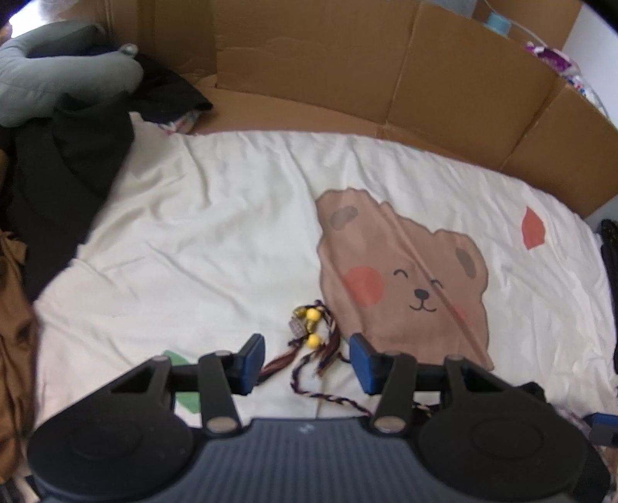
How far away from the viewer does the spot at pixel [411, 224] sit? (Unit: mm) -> ~281 mm
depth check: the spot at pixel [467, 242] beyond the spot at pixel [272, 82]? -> No
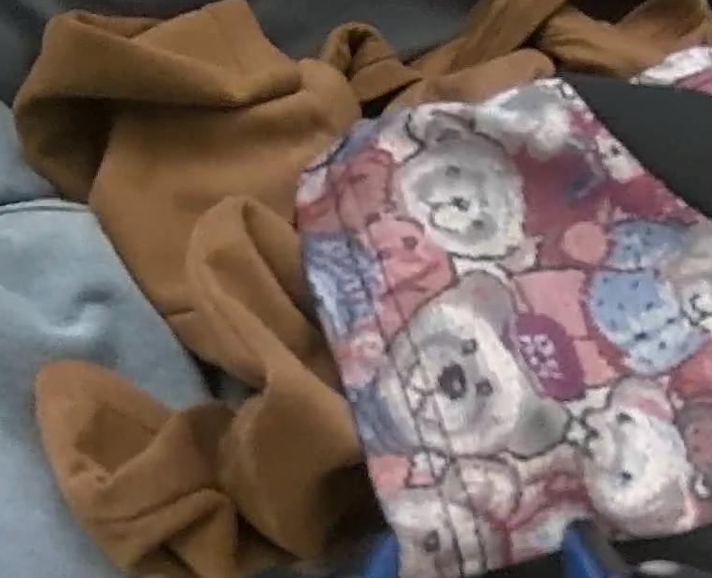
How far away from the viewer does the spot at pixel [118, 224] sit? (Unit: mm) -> ~215 mm
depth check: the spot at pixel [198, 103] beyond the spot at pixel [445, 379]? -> Yes
